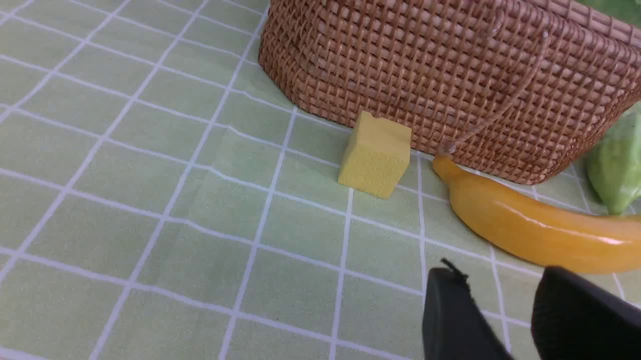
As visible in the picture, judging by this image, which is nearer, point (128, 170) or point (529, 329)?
point (529, 329)

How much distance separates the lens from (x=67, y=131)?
236mm

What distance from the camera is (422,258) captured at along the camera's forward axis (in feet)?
0.86

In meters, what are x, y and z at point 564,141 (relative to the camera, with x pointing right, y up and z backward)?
(0.159, 0.029, -0.301)

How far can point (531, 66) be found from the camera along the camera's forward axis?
10.50 inches

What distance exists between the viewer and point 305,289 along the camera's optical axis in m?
0.22

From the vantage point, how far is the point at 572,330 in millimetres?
97

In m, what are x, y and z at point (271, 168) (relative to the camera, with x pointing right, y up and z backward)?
(-0.032, 0.010, -0.269)

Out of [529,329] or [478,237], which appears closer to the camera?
[529,329]

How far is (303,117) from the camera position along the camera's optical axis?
0.31m

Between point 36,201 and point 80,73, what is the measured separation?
9.9cm

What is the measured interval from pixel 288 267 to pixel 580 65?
0.20m

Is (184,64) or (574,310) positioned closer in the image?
(574,310)

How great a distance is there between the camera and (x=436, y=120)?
30.1cm

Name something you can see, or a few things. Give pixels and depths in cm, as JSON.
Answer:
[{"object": "banana", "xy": [541, 235], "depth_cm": 26.5}]

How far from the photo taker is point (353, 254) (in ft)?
0.81

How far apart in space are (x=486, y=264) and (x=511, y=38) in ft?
0.44

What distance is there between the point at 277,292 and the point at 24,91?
175mm
